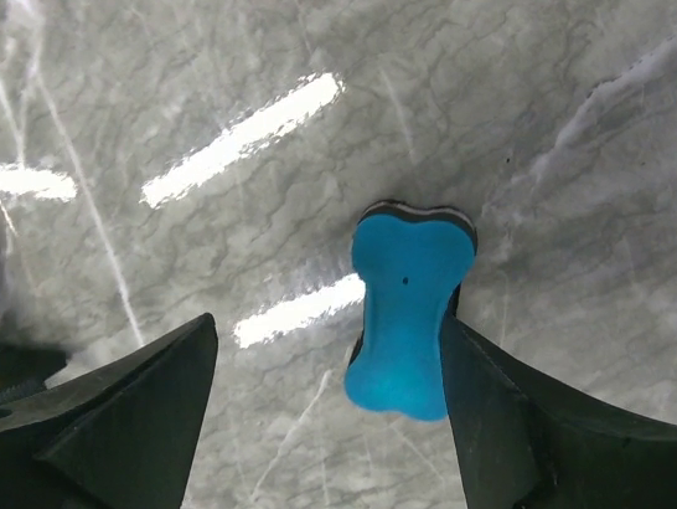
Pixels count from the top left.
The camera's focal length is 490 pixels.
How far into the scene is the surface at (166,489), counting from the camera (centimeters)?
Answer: 10.9 cm.
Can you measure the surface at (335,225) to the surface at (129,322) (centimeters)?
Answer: 10.4 cm.
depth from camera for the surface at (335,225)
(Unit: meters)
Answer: 0.167 m.
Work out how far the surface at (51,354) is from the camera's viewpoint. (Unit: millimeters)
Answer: 224 mm.
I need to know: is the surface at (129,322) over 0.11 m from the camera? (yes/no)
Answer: Yes.
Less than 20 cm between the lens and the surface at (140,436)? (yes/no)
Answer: Yes.
